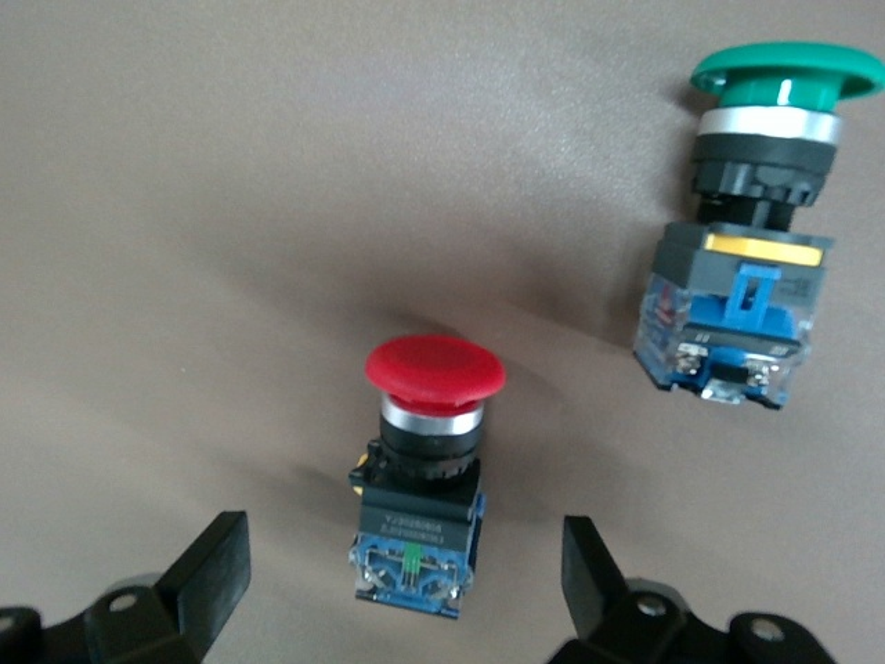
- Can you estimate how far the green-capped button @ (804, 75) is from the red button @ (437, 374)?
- 10.6 centimeters
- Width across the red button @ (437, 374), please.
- 3.8 centimeters
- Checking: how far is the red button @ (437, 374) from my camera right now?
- 14.2 centimeters
